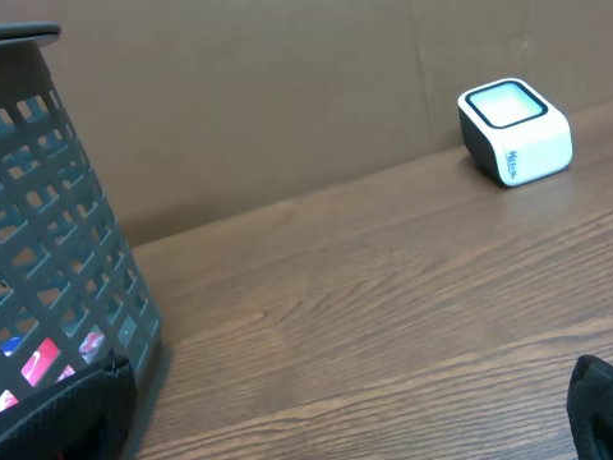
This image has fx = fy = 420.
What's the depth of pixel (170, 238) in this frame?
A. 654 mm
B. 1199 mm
A
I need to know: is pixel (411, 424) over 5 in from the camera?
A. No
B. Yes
B
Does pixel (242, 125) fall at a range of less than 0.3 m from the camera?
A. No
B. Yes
A
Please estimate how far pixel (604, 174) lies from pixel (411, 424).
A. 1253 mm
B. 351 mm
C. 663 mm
B
